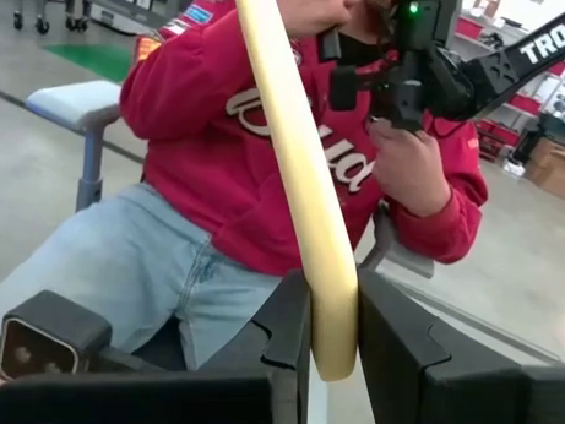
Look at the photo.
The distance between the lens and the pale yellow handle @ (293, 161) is 9.3cm.
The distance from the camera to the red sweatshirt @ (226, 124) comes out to 63.7cm.
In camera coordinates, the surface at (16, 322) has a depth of 19.9cm.
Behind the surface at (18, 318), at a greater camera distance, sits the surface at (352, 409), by 117.5cm.
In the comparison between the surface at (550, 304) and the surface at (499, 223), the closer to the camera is the surface at (550, 304).
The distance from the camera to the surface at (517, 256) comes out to 296.7cm.
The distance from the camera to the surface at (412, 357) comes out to 6.2cm.
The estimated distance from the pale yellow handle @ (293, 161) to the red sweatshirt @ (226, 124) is 56.7cm.
